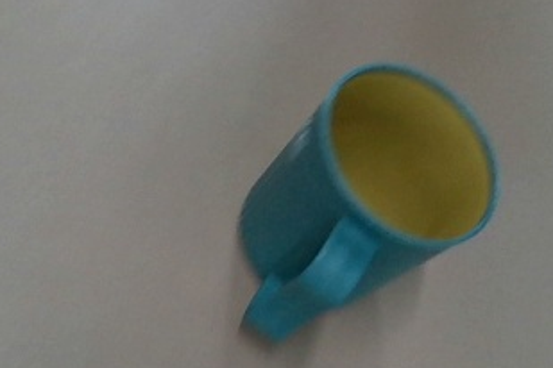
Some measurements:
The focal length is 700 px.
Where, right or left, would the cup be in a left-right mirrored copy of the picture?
Left.
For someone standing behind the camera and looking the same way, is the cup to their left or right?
Right.
